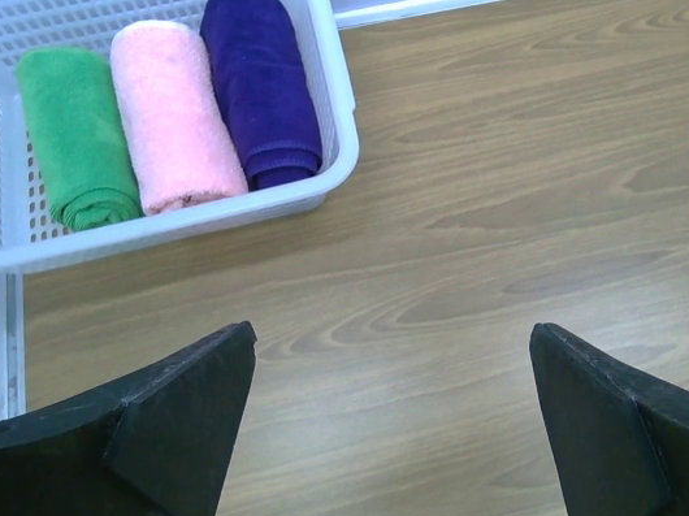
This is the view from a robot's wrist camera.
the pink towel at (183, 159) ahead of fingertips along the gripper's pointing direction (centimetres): 22.8
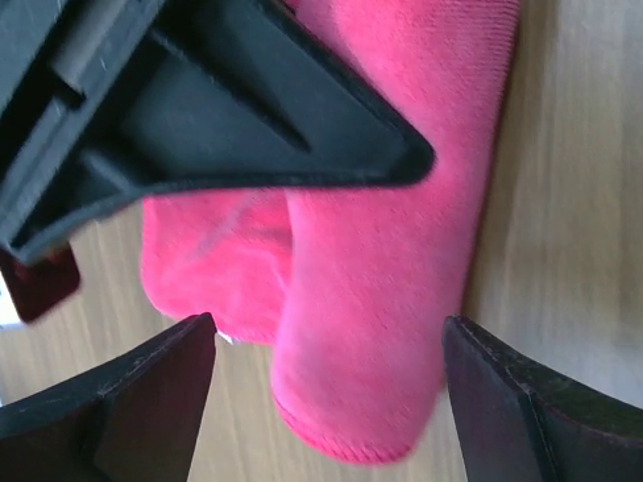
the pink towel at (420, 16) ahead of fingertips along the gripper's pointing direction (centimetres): 5.8
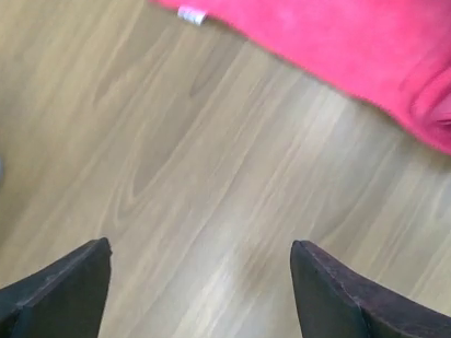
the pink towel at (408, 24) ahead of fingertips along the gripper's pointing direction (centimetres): 23.2
